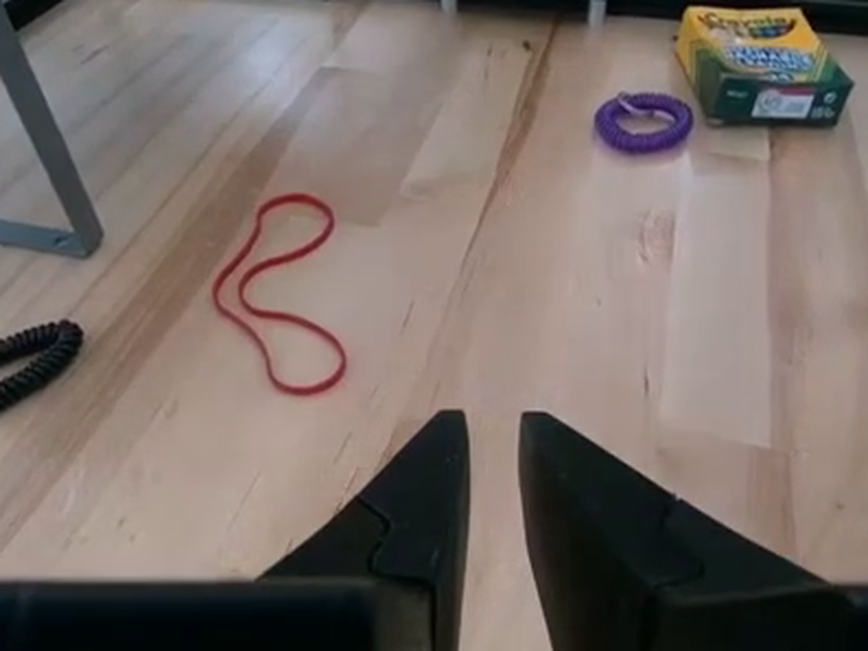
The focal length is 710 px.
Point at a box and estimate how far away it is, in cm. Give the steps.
Position in the image: (768, 79)
Edge pixels: (682, 64), (839, 68)
Size in pixels = √((839 - 682)² + (68 - 64)²) = 157 px
Real size ≈ 8.5 cm
Distance from the camera = focal length × real size / size in pixels = 710 × 8.5 / 157 = 38.4 cm
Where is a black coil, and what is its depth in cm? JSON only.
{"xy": [49, 341], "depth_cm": 29.4}
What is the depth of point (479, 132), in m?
0.403
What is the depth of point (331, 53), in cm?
47.7
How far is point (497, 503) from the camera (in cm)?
24.1
